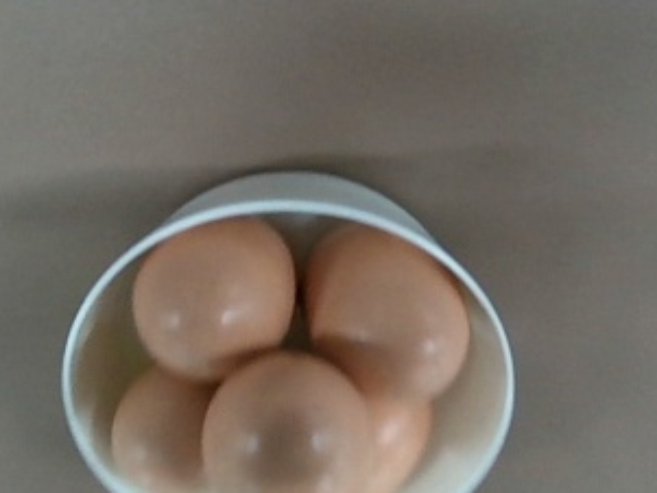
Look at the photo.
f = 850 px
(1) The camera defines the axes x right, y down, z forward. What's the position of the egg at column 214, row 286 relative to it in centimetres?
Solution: -3.0, 1.4, 20.9
